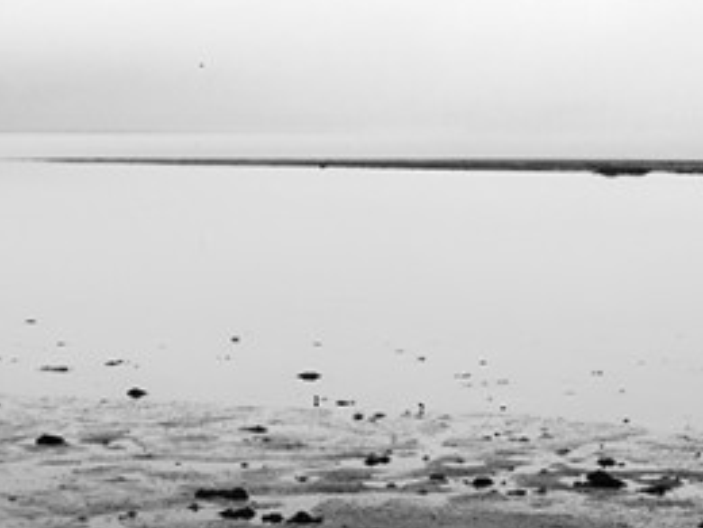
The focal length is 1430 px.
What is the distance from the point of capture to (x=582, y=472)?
26894 mm

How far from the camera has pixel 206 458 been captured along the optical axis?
28.3 meters

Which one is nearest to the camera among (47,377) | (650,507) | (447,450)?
(650,507)

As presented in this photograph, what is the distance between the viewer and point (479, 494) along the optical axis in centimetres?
2523

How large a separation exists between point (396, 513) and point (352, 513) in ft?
2.38

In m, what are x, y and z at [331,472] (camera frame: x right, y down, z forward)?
(-0.37, 3.92, 26.96)

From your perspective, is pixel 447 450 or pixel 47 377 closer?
pixel 447 450

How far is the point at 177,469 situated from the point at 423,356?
15.1m

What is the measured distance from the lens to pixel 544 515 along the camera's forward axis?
23739 mm

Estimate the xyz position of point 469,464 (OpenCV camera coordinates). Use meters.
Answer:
(2.28, 3.88, 27.67)

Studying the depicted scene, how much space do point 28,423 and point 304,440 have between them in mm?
6321

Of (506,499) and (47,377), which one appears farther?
(47,377)

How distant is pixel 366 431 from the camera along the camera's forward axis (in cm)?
3078

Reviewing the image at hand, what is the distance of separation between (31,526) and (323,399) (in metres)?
12.0

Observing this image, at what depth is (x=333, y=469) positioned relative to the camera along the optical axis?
27.2m

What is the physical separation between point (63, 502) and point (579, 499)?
8.95 metres

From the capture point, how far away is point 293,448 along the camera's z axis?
1150 inches

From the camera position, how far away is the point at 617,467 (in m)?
27.3

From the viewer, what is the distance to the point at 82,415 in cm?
3269

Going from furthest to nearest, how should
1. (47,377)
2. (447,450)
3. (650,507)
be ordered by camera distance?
(47,377) → (447,450) → (650,507)

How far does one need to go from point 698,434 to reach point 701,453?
6.26 ft

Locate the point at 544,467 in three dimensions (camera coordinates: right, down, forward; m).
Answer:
(3.72, 3.91, 27.41)
